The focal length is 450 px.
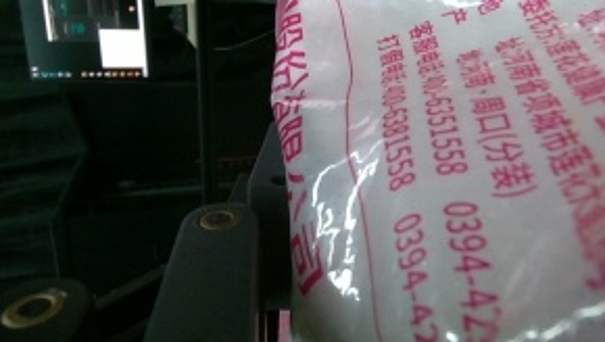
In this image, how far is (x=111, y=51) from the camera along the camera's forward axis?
2.030m

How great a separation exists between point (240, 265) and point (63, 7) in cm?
224.5

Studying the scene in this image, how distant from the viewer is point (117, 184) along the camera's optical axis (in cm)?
222.1

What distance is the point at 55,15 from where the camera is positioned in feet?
6.468

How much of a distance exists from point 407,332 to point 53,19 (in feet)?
7.477

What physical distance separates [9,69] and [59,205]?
93.0cm

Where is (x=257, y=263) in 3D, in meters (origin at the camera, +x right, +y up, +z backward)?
(-0.007, -0.015, -0.074)

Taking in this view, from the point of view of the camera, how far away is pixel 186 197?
204.0cm

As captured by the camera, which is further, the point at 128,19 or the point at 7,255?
the point at 7,255

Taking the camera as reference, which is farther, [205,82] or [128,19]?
[128,19]

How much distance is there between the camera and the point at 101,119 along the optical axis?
220.2 cm

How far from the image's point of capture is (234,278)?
0.230ft

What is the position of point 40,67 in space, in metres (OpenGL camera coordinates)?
(-1.107, 0.443, -2.022)

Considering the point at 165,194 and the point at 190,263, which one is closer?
the point at 190,263

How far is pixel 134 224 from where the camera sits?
1.875 m

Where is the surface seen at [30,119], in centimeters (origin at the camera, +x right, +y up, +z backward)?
(-134.1, 25.7, -237.5)

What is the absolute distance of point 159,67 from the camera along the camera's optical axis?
2.097m

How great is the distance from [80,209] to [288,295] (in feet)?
6.357

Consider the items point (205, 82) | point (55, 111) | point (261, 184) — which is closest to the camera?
point (261, 184)

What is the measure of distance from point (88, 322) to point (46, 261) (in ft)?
9.325

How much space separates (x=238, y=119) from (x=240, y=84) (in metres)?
0.159

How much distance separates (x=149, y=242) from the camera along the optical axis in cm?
192.5

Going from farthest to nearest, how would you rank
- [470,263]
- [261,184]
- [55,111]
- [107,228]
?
[55,111]
[107,228]
[261,184]
[470,263]
